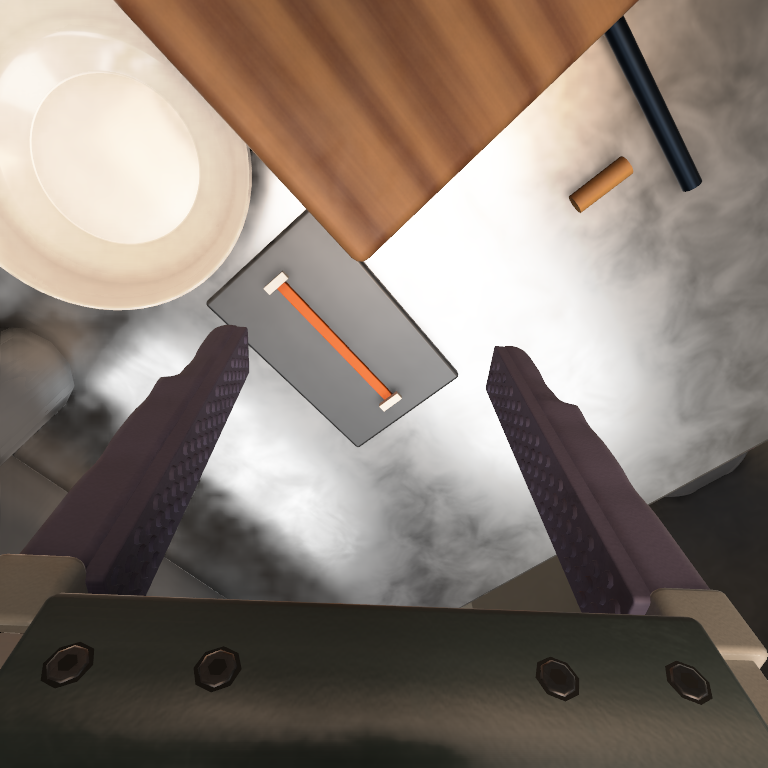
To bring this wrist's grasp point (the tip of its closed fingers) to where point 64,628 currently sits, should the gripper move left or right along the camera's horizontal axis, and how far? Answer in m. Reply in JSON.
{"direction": "left", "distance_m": 0.031}

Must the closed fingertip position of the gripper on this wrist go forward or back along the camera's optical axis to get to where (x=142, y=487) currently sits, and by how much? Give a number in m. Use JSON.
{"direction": "back", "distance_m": 0.077}

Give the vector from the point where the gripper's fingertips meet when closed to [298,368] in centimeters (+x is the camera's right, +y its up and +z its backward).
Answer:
(-8.2, 0.7, -33.3)

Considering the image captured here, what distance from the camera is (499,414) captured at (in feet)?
0.50

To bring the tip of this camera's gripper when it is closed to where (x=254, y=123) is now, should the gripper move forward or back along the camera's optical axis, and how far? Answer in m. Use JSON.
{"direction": "forward", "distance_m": 0.176}

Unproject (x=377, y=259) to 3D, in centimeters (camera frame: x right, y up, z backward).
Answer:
(-0.6, 11.6, -46.3)

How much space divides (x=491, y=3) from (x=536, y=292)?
0.23 meters

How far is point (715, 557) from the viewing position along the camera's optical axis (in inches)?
48.89

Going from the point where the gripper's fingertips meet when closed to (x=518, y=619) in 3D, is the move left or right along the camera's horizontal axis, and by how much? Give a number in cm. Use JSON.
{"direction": "right", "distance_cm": 2.1}

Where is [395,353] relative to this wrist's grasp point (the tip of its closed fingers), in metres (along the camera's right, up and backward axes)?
(0.016, 0.022, -0.328)

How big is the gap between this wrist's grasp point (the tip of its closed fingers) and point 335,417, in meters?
0.37

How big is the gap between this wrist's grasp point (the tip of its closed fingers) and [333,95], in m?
0.26

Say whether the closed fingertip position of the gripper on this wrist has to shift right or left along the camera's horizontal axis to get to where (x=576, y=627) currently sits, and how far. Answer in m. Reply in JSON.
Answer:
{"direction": "right", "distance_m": 0.028}

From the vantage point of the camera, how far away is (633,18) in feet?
1.25

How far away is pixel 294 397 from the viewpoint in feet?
1.74

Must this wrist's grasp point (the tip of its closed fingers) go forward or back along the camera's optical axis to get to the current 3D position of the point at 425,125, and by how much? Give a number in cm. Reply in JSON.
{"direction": "forward", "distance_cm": 19.0}

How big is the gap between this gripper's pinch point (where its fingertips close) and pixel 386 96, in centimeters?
26.4

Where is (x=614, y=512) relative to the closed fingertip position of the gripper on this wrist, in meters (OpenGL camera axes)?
(0.049, -0.033, 0.073)

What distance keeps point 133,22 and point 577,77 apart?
13.18 inches

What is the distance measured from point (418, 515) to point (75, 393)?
1.335 ft
